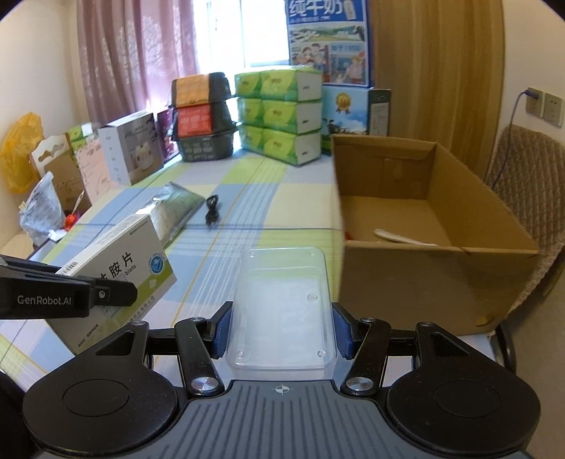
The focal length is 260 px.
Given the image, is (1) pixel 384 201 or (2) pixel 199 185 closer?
(1) pixel 384 201

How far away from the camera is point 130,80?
131.7 centimetres

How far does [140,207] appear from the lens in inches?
21.71

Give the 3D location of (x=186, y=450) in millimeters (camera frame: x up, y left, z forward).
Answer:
(-38, 17, 36)

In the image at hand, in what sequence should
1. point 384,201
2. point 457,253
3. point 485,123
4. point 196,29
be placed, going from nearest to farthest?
point 457,253
point 384,201
point 485,123
point 196,29

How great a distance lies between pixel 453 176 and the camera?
0.37 m

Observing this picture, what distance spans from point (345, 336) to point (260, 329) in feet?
0.13

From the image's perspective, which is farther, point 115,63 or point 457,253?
point 115,63

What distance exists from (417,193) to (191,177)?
550 mm

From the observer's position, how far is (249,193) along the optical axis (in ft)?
1.84

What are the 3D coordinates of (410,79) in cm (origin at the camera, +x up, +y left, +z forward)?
(50.1, -39.4, 62.4)

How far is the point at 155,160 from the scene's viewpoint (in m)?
0.70

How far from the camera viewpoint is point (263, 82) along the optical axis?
597 millimetres

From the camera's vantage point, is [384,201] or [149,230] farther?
[384,201]

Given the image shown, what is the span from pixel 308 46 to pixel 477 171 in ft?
2.44

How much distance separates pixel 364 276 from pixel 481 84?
0.90 meters

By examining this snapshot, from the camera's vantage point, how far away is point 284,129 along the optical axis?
626 mm

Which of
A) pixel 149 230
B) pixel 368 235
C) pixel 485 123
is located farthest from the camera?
pixel 485 123

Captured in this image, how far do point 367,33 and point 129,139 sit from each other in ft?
2.23

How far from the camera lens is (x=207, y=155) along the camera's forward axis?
0.73m

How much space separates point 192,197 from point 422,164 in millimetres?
464

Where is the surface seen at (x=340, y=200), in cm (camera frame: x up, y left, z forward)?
(8.7, -11.9, 51.2)

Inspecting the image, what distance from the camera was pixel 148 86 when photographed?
1369 millimetres
